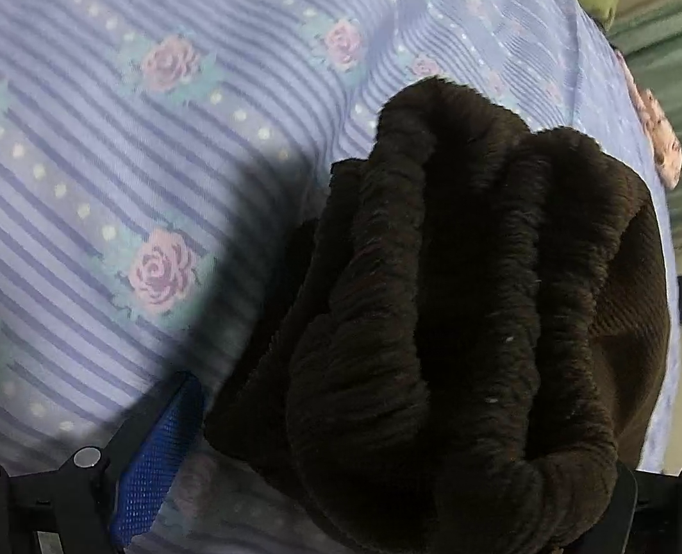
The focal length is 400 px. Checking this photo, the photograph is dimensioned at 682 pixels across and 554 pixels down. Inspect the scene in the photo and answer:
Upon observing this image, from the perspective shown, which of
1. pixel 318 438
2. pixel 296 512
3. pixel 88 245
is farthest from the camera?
pixel 296 512

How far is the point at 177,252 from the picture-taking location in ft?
0.326

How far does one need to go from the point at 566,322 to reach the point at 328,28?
13.2cm

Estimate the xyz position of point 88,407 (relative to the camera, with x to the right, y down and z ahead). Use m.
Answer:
(-0.065, 0.034, 0.083)

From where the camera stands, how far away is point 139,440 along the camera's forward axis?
2.89 inches

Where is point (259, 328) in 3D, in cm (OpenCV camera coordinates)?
(-2.4, 1.5, 11.5)

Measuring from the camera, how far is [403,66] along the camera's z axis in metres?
0.159

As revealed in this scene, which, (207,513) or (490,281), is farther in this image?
(207,513)

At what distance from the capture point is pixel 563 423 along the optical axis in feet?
0.198

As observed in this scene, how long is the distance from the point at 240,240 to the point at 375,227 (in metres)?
0.052

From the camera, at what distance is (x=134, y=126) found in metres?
0.095

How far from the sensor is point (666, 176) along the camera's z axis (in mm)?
858

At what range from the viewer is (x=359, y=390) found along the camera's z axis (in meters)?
0.063

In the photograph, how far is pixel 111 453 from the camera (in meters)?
0.068

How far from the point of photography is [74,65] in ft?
0.280

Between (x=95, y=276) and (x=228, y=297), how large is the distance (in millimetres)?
38

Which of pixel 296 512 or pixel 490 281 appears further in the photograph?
pixel 296 512

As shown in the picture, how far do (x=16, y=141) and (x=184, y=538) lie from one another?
123 millimetres

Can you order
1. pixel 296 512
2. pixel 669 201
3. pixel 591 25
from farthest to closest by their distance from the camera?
1. pixel 669 201
2. pixel 591 25
3. pixel 296 512

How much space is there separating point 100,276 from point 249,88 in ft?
0.239

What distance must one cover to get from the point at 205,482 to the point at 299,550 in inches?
1.67

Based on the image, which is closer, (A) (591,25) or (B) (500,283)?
(B) (500,283)

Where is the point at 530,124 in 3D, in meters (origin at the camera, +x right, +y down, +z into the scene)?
(0.124, -0.100, 0.224)
